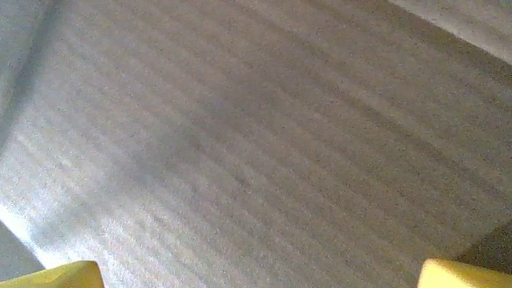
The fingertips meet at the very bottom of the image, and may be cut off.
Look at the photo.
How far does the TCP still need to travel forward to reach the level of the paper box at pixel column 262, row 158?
About 3.1 cm.

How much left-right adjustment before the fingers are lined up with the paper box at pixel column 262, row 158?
Right: 0.1 cm.

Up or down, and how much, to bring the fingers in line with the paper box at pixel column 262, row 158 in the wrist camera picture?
Up: 2.1 cm.

